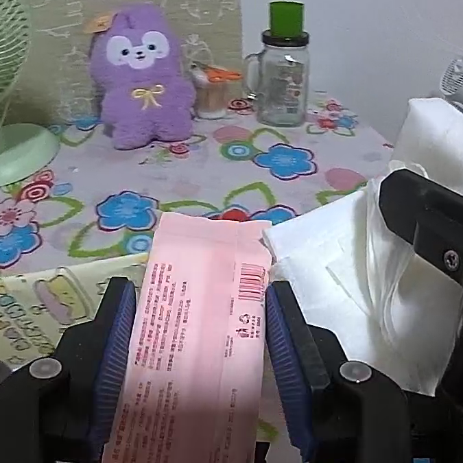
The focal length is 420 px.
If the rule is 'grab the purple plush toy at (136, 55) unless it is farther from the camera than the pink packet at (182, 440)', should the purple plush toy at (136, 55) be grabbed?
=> no
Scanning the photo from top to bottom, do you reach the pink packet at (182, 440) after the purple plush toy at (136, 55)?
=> yes
